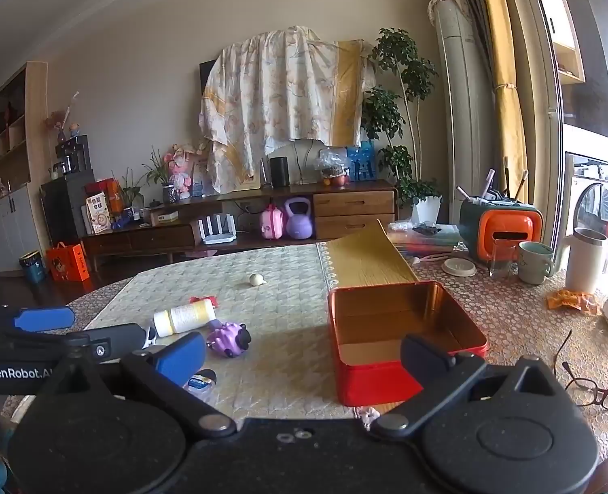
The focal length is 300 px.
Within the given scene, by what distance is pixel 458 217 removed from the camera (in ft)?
5.895

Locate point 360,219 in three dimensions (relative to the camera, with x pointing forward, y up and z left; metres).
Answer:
(1.857, 0.176, -0.352)

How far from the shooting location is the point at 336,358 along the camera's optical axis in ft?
1.116

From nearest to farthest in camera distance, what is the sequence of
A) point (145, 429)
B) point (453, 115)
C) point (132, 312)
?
1. point (145, 429)
2. point (132, 312)
3. point (453, 115)

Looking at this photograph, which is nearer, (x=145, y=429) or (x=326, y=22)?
(x=145, y=429)

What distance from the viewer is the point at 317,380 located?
36.0cm

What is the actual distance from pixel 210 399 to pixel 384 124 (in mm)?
1856

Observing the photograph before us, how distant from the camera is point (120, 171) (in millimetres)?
2239

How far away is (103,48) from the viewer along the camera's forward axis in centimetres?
185.5

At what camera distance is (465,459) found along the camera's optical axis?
0.039 meters

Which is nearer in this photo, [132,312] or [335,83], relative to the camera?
[132,312]

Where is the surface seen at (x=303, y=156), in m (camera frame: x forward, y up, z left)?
(2.124, 0.655, 0.006)

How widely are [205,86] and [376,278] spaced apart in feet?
6.422

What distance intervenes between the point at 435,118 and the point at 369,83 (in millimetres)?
494

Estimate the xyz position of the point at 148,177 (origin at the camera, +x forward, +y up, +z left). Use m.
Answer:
(2.145, 0.569, 1.242)

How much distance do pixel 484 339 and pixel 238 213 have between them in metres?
2.099

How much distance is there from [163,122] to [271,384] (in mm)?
2332

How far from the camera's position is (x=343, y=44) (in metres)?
1.737

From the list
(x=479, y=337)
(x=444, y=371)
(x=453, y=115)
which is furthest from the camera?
(x=453, y=115)

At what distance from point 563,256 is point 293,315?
2.025 ft

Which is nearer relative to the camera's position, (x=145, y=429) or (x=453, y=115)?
(x=145, y=429)

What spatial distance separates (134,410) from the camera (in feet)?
0.171

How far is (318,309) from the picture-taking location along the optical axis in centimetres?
53.0
